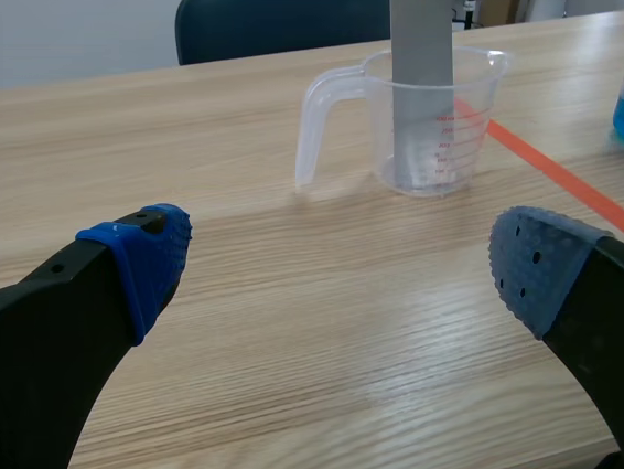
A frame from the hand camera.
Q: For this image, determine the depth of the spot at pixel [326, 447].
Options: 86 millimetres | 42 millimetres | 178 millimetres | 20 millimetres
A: 178 millimetres
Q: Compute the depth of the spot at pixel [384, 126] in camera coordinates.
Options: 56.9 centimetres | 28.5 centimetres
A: 28.5 centimetres
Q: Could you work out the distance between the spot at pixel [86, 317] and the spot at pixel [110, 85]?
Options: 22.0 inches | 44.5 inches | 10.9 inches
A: 22.0 inches
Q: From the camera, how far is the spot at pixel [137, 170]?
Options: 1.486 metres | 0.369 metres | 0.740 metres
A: 0.369 metres
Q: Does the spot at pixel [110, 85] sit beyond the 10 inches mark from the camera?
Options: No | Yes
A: Yes
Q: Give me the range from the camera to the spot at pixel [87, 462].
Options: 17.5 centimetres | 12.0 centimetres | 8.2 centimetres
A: 17.5 centimetres
